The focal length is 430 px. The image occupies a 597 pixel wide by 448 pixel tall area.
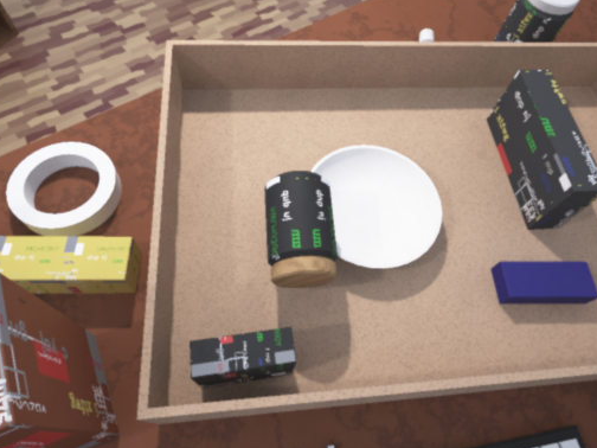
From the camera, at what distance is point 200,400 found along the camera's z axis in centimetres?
39.4

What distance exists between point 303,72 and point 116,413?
0.431 m

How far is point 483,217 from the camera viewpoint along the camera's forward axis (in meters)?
0.504

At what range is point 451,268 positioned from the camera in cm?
47.1

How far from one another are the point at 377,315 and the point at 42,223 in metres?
0.352

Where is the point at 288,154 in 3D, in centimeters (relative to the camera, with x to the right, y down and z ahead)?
(-1.2, -8.5, 52.5)

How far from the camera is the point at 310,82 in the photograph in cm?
56.7

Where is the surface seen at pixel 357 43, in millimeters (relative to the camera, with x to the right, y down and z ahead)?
(72, -221, 520)

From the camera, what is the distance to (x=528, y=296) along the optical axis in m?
0.436

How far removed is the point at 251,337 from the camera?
1.157 ft

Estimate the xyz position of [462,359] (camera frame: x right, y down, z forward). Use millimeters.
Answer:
(163, 135, 427)

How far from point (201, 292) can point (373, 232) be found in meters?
0.196

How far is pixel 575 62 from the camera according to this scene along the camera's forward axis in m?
0.574

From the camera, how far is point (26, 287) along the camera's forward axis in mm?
413

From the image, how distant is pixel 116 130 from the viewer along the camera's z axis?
526 millimetres
